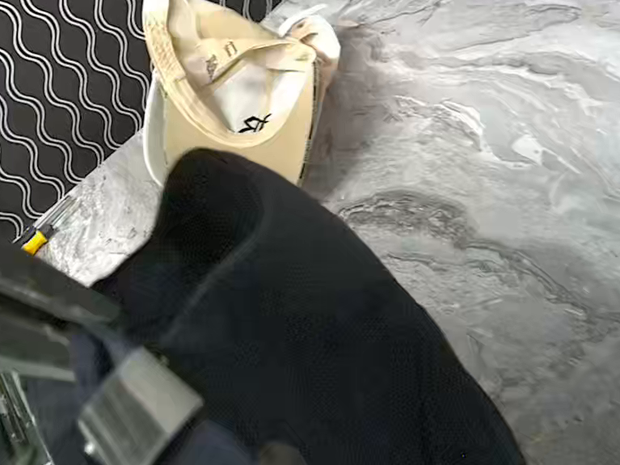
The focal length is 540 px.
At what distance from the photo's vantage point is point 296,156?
610 millimetres

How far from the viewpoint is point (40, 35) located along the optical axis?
0.686 m

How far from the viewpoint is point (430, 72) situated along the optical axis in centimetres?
66.9

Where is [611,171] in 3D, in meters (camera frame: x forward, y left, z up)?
(0.519, -0.232, 0.051)

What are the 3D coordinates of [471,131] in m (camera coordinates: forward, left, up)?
(0.589, -0.150, 0.096)

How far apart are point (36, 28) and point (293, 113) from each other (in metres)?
0.398

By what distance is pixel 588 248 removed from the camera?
1.572 feet

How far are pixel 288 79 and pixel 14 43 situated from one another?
0.391 meters

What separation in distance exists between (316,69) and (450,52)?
168 mm

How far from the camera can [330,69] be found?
0.643 m

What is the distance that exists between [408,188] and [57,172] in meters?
0.528

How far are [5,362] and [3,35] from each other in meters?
0.716

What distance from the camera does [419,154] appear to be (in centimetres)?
58.7

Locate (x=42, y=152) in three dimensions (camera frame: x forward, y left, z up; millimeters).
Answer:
(750, 404, 111)

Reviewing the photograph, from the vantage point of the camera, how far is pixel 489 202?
20.83 inches

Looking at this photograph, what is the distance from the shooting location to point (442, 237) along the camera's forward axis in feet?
1.697

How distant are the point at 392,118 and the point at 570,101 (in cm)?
15.7

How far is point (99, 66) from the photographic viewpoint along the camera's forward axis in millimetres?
772
